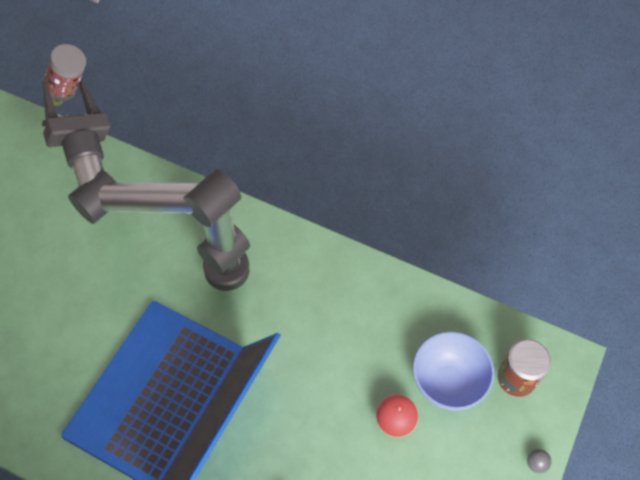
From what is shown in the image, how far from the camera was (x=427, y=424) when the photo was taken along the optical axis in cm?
167.1

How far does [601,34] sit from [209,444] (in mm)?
2108

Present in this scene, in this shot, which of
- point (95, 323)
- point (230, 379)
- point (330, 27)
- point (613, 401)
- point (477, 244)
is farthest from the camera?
point (330, 27)

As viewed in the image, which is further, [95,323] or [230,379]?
[95,323]

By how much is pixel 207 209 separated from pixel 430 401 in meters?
0.521

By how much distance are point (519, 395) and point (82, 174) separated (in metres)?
0.877

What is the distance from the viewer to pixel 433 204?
8.801 ft

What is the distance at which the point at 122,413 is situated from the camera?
5.423ft

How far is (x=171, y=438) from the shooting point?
1.635 meters

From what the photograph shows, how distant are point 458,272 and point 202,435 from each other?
3.982ft

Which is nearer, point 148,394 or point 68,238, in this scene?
point 148,394

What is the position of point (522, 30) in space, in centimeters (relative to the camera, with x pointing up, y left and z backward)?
(67.4, -65.2, -298.5)

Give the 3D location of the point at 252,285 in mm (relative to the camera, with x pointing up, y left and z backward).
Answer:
(-88, 130, -1787)

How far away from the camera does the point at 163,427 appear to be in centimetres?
164.2

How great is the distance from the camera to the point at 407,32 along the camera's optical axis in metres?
2.968

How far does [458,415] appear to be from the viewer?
5.513 feet

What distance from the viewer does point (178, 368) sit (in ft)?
5.557
